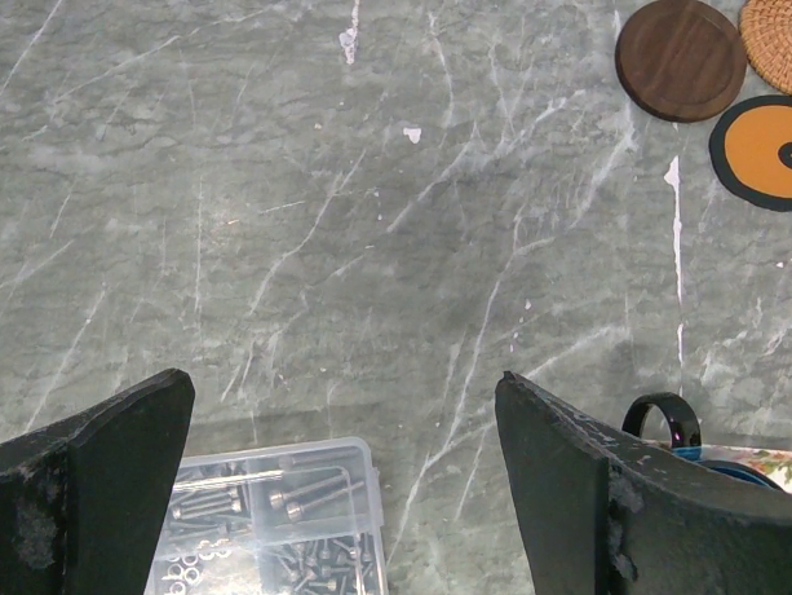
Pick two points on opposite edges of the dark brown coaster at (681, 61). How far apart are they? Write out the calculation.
Real size ≈ 9.1 cm
Opposite edges: (616, 60), (746, 60)
Size in pixels = 746 - 616 = 130 px
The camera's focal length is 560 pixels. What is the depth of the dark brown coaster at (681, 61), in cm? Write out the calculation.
Depth = focal length · real size / size in pixels = 560 · 9.1 / 130 = 39.2 cm
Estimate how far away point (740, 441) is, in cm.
35.1
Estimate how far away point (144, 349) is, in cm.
35.0
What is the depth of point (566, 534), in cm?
9.8
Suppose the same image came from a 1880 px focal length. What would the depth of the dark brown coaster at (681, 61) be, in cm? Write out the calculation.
Depth = focal length · real size / size in pixels = 1880 · 9.1 / 130 = 131.6 cm
